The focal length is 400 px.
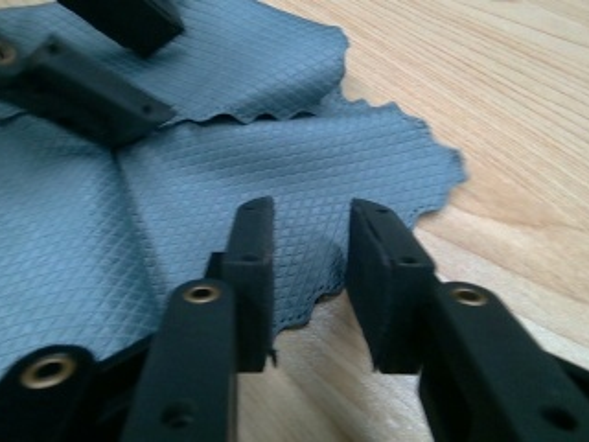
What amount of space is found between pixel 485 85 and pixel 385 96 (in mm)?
39

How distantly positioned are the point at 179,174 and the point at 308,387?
66mm

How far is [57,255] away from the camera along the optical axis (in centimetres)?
9.2

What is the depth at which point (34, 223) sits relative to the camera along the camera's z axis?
9.8cm

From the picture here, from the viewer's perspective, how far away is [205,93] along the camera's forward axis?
0.128 meters

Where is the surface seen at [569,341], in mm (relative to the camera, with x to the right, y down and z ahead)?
(70, 31, 104)

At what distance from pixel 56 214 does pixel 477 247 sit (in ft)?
0.379

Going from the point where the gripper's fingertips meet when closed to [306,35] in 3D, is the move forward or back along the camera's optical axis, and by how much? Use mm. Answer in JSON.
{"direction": "forward", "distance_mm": 19}

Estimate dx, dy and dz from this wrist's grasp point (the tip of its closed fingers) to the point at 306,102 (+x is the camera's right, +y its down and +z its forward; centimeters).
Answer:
(-0.1, -4.5, 1.6)

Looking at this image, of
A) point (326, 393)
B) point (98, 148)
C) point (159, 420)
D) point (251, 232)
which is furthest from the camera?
point (98, 148)

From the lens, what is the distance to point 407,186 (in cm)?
11.4

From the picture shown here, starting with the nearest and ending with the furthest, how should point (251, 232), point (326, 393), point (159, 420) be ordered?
point (159, 420)
point (251, 232)
point (326, 393)

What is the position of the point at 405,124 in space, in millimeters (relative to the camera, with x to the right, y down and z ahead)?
(33, -28, 119)

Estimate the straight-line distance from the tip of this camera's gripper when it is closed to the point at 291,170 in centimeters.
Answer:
2.1

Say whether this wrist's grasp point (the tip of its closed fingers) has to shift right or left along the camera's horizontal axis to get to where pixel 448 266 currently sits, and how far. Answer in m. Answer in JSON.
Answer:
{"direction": "right", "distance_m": 0.039}

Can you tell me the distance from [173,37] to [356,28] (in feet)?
0.252

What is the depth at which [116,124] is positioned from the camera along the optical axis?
115 mm

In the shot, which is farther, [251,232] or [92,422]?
[251,232]

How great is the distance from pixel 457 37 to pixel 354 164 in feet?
0.309

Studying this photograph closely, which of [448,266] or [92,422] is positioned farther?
[448,266]

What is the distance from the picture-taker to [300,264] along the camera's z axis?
9.9cm

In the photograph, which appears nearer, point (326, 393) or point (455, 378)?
point (455, 378)

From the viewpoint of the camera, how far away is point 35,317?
8.4 cm

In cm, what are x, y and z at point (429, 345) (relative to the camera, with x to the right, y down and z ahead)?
(2.2, 2.1, 6.7)

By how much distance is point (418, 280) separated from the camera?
0.068 metres

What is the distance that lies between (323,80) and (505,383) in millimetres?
100

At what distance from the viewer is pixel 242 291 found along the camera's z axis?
0.067 metres
